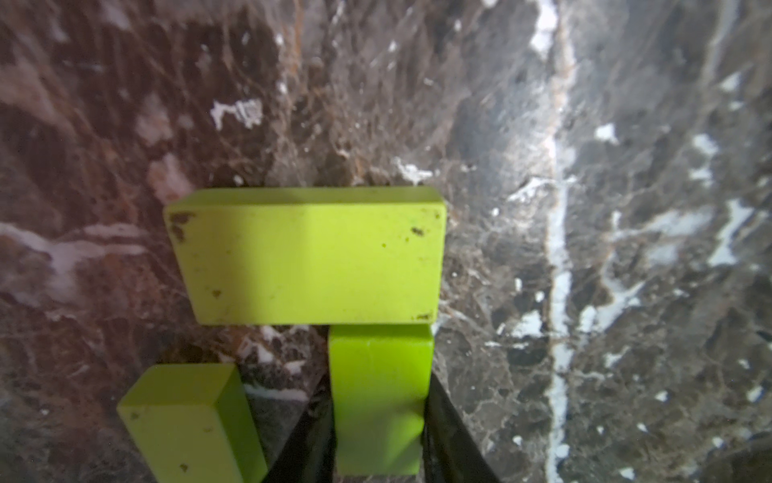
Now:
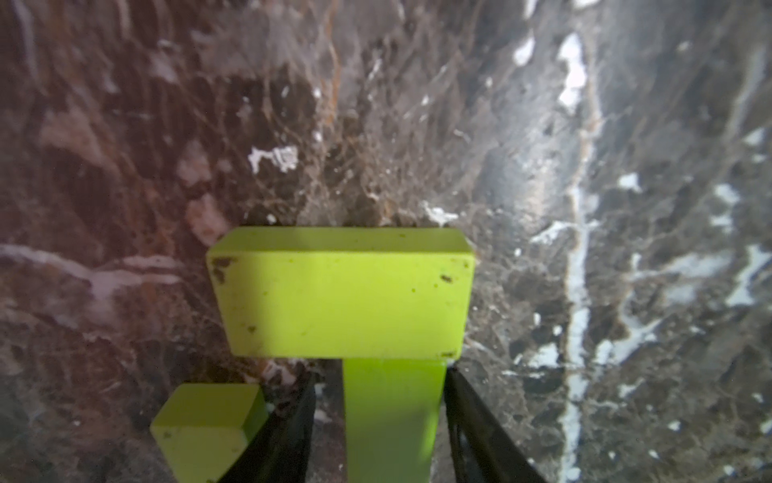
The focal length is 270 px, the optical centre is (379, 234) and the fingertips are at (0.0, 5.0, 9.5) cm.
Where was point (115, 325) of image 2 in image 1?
[79, 302]
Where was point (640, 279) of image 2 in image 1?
[621, 238]
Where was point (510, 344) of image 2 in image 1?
[492, 312]
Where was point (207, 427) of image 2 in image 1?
[178, 405]
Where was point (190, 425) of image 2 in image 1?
[159, 404]
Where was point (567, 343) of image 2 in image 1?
[550, 310]
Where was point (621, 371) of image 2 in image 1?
[606, 339]
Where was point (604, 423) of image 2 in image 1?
[591, 396]
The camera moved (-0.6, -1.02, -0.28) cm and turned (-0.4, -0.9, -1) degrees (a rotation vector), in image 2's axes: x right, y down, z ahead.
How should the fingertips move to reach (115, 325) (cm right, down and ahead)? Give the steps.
Same point in image 1: (79, 302)
Lens distortion: small
Without the rotation = (79, 302) rotated by (0.4, 0.9, 1) degrees = (88, 294)
Disparity in y = 294 - 325 = -31 px
Pixels from centre = 294 - 234 = 60 px
Depth = (focal length * move down - pixels from centre * move ahead) / disparity = (270 * (-1.02) - 60 * (-0.28)) / (-31) = (-275.4 - (-16.8)) / (-31) = -258.6 / (-31) = 8.3 cm
Right of the camera: about -8.1 cm
Down from the camera: about 2.6 cm
Offset = (right, down, depth) - fingertips = (-8.1, 2.6, 8.3) - (0.0, 5.0, 9.5) = (-8.1, -2.4, -1.2) cm
Would closing now pinch that exact spot? no
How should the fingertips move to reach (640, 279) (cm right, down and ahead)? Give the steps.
Same point in image 1: (621, 238)
Lens distortion: small, but non-square pixels can throw off triangulation
Estimated depth: about 7.7 cm
Right of the camera = (x - centre x) * depth / focal length = (640 - 379) * 7.7 / 270 = 7.4 cm
Down from the camera = (y - centre y) * depth / focal length = (279 - 234) * 7.7 / 270 = 1.3 cm
Offset = (right, down, depth) - fingertips = (7.4, 1.3, 7.7) - (0.0, 5.0, 9.5) = (7.4, -3.7, -1.8) cm
Would closing now pinch that exact spot? no
